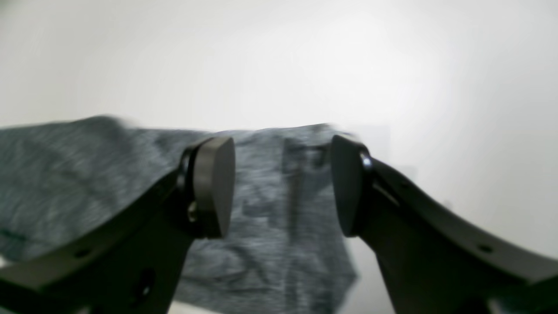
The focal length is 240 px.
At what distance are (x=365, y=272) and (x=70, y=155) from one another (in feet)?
1.100

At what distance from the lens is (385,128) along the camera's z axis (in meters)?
0.249

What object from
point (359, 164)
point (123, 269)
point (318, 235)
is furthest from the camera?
point (318, 235)

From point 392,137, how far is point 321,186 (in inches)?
3.65

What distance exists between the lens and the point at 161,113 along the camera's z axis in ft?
0.885

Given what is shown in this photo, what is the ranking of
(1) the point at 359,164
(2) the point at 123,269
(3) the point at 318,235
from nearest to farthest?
1. (2) the point at 123,269
2. (1) the point at 359,164
3. (3) the point at 318,235

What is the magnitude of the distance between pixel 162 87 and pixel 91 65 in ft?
0.349

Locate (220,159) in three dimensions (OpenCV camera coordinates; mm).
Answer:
(-22, 1, 91)

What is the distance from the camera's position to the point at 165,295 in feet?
0.243

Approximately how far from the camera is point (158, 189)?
0.259ft

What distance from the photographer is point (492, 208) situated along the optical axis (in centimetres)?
22.9

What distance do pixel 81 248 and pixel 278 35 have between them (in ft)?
0.898

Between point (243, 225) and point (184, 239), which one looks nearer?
point (184, 239)

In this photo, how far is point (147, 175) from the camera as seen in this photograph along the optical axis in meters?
0.241

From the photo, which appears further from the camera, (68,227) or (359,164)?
(68,227)

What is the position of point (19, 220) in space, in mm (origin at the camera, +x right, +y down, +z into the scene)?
(-297, 72, 267)

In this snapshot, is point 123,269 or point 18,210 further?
point 18,210

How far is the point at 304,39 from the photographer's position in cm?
26.9

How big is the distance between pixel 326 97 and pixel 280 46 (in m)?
0.080

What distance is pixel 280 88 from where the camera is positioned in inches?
10.38

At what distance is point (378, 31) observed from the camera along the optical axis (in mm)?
261

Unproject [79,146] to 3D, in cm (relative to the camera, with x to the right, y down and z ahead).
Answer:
(-22.4, -1.2, 26.5)
